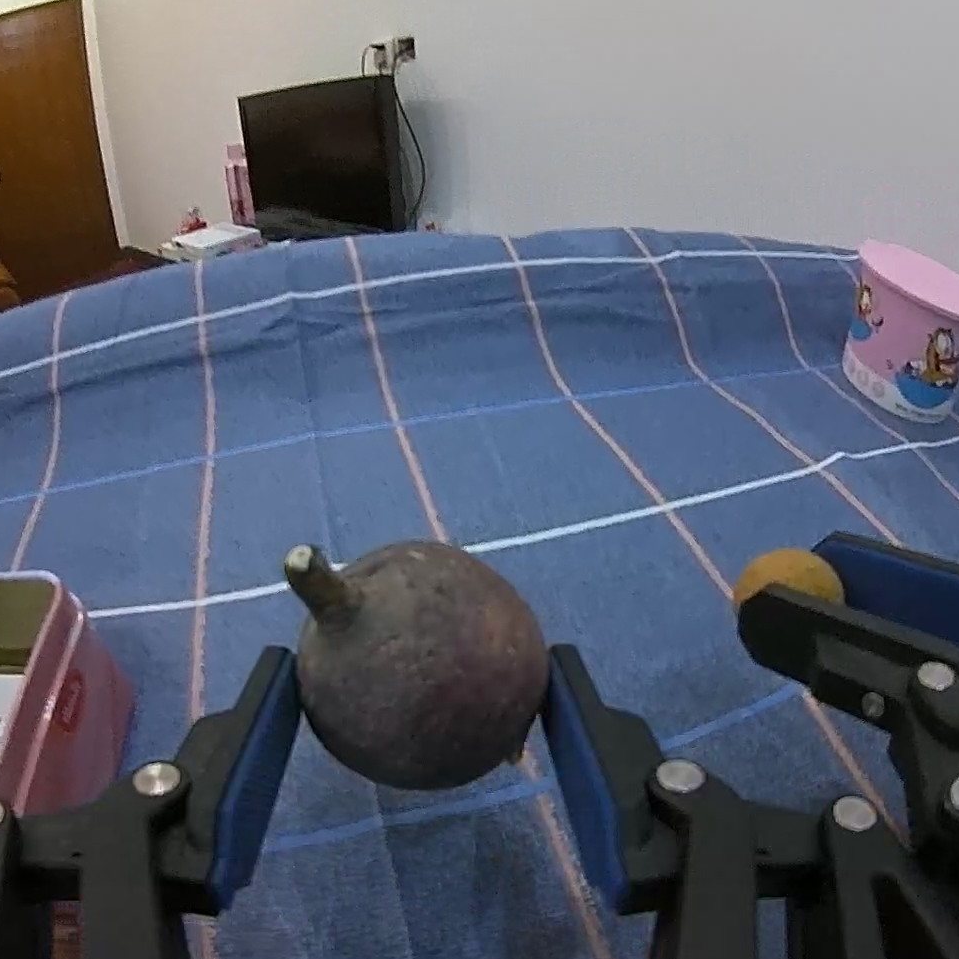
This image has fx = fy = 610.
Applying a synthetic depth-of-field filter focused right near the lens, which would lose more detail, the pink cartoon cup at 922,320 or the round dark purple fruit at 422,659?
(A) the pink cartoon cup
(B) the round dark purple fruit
A
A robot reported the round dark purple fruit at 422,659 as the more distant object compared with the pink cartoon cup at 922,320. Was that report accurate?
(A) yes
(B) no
B
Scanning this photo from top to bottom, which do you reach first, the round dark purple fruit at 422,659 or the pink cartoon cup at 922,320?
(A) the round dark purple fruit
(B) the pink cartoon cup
B
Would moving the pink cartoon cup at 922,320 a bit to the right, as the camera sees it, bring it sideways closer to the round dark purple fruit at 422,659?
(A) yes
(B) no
B
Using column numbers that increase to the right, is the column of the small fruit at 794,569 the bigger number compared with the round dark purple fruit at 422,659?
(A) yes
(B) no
A
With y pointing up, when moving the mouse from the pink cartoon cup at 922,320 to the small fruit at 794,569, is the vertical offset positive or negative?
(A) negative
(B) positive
A
